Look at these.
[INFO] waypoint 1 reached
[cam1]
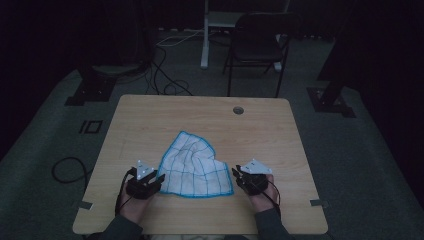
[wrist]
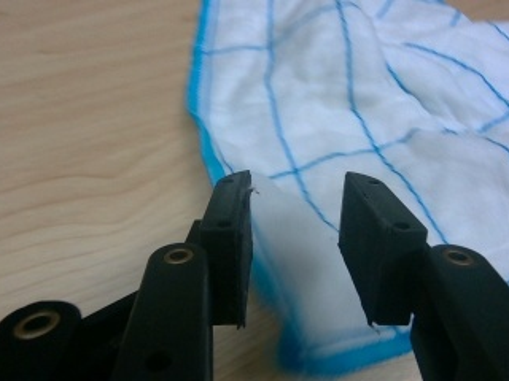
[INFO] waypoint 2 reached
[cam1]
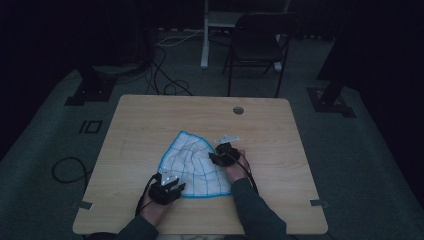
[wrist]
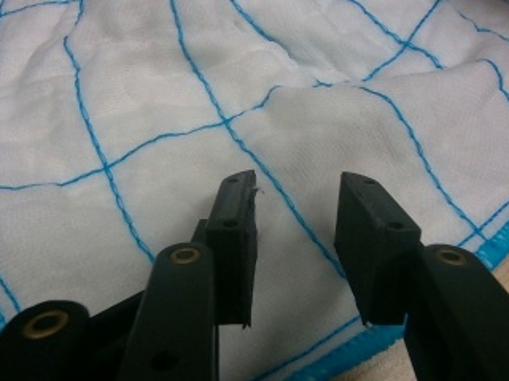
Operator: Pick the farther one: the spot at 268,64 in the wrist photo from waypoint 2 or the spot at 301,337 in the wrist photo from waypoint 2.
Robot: the spot at 268,64 in the wrist photo from waypoint 2
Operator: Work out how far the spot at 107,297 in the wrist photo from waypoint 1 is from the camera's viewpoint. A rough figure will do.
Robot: 140 mm
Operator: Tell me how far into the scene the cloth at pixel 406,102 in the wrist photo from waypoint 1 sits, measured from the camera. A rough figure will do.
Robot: 196 mm
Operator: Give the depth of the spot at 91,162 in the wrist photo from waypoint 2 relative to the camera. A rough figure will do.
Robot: 124 mm
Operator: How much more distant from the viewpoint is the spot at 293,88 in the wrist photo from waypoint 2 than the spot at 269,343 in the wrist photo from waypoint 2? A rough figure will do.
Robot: 45 mm
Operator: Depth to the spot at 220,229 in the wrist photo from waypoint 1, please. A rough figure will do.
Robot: 76 mm
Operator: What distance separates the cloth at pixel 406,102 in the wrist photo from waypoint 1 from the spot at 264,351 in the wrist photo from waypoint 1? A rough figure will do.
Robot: 155 mm
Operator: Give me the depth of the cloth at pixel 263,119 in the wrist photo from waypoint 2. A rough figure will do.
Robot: 134 mm
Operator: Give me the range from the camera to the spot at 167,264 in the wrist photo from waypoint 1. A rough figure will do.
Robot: 69 mm
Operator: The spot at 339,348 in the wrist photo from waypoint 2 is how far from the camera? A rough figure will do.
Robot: 97 mm
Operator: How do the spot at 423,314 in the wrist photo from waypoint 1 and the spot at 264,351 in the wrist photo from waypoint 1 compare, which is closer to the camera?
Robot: the spot at 423,314 in the wrist photo from waypoint 1
